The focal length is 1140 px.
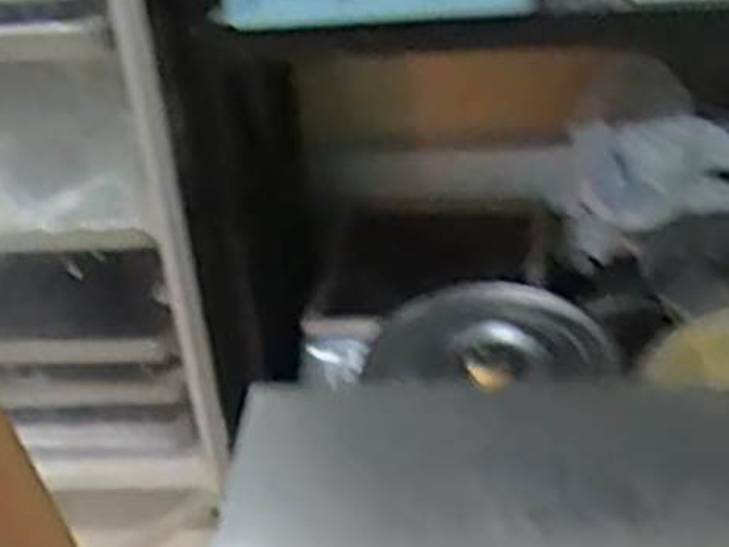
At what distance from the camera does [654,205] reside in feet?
5.83

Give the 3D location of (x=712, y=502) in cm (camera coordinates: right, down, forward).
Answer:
(20.8, 13.6, 69.0)

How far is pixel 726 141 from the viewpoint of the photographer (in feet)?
5.89

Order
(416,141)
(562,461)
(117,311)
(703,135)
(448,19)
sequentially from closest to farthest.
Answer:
(562,461) → (448,19) → (117,311) → (703,135) → (416,141)

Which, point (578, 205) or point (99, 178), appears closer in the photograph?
point (99, 178)

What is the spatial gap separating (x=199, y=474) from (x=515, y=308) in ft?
1.68

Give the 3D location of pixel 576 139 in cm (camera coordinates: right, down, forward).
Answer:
(34.8, -21.9, 185.9)

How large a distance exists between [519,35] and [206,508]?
0.81 meters

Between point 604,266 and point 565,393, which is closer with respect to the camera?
point 565,393

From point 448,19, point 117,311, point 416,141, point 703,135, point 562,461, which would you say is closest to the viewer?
point 562,461

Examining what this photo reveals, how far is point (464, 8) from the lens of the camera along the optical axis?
1308 millimetres

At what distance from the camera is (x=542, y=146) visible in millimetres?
1925

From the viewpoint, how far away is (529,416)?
2.372 feet

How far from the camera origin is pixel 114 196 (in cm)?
140.7

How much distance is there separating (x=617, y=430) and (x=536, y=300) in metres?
0.78

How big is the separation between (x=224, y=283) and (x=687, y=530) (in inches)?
36.51

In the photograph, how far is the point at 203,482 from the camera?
1650 mm

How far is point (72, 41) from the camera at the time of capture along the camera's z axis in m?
1.28

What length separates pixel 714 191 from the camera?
5.774 feet

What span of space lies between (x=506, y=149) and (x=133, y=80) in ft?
2.74

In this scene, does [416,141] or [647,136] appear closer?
[647,136]

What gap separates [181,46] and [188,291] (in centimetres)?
31.4

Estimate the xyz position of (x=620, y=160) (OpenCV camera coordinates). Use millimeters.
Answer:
(410, -181, 1816)
